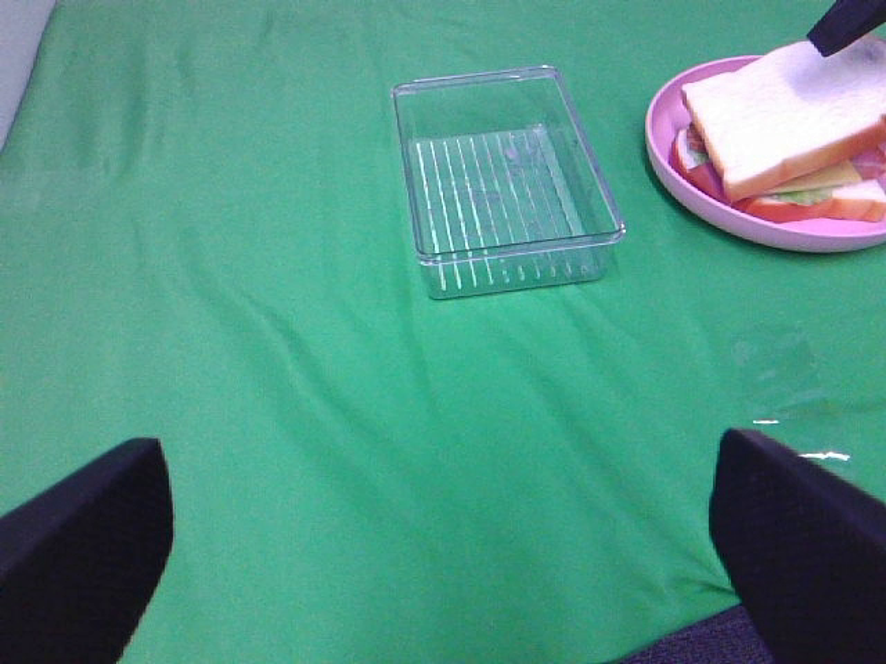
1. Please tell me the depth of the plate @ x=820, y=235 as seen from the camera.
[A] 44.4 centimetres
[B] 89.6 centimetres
A
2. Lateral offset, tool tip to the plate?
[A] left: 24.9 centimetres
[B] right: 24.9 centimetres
B
